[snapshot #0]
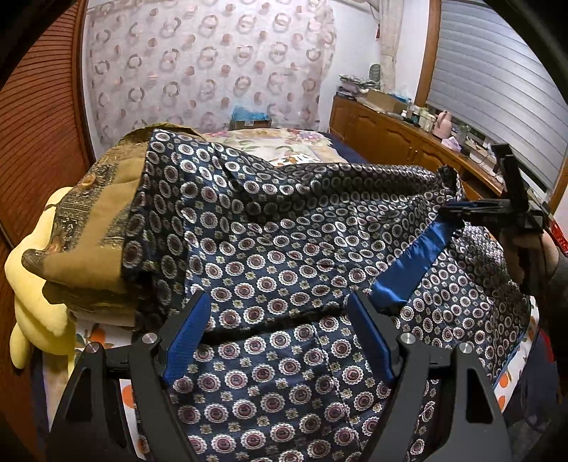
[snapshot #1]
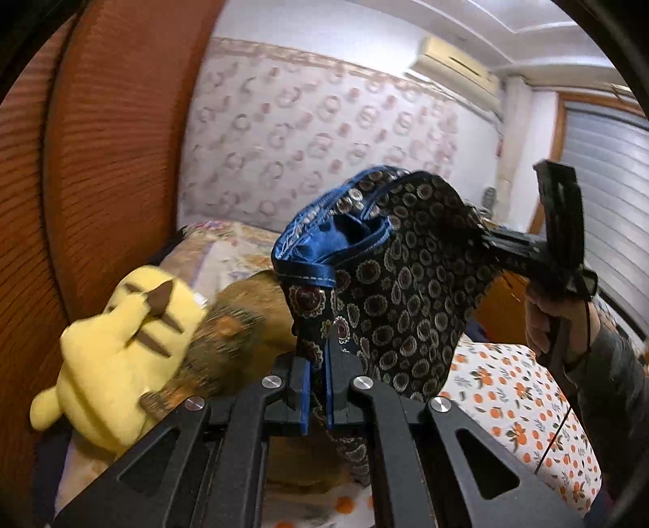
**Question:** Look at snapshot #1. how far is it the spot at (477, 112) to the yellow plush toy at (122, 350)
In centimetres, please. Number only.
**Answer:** 260.6

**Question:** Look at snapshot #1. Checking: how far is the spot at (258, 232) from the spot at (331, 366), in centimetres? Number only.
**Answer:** 120.4

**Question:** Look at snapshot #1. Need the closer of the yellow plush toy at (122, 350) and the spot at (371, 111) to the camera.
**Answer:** yellow plush toy at (122, 350)

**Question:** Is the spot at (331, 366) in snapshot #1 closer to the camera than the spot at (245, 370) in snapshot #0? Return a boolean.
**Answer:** true

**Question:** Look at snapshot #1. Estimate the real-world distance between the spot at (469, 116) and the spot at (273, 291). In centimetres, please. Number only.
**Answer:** 231.3

